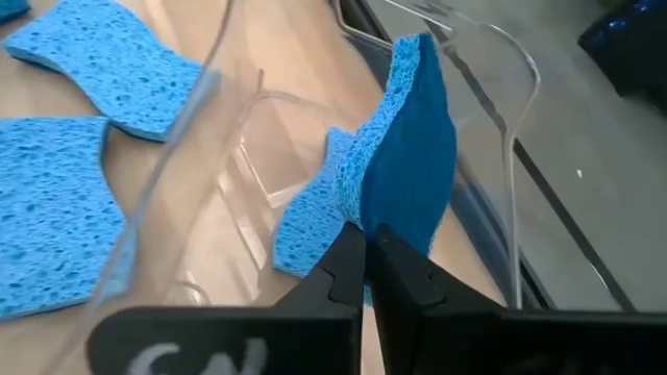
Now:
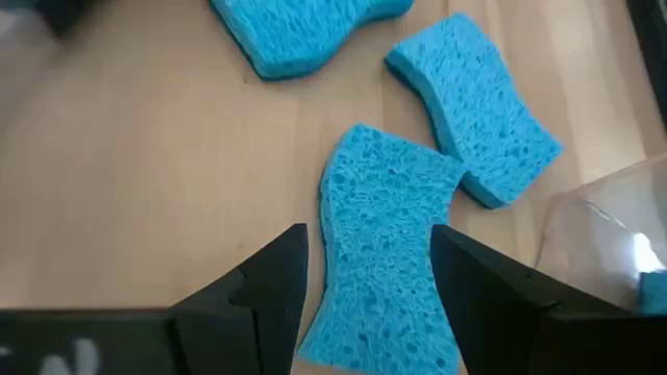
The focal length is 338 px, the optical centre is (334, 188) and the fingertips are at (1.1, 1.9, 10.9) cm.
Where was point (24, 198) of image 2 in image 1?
out of view
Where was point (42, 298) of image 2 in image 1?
out of view
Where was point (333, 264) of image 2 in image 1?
out of view
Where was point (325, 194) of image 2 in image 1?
out of view
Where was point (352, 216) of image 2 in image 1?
out of view
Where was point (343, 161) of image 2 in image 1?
out of view
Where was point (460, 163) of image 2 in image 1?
[98, 117]
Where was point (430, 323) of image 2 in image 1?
[90, 249]
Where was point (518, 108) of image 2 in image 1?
[160, 53]
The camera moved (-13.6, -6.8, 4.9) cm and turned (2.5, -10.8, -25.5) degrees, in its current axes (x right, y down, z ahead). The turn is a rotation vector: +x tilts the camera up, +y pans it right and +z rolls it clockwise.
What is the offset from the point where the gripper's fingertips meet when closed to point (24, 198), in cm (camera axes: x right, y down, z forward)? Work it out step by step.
Match in image 1: out of view, so can't triangulate
Depth by eye ≈ 12.8 cm
Right of the camera ≈ -11.9 cm
Down from the camera ≈ 0.4 cm
From the fingertips = (right, down, depth) − fingertips = (-11.9, 0.4, 12.8) − (1.1, 1.9, 10.9) = (-13.0, -1.5, 1.9) cm
Between the fingers? no
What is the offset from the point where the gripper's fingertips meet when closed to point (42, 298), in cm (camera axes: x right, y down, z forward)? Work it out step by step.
Match in image 1: out of view, so can't triangulate
Depth by eye ≈ 12.1 cm
Right of the camera ≈ -10.6 cm
Down from the camera ≈ 4.0 cm
From the fingertips = (right, down, depth) − fingertips = (-10.6, 4.0, 12.1) − (1.1, 1.9, 10.9) = (-11.7, 2.1, 1.2) cm
Between the fingers? no
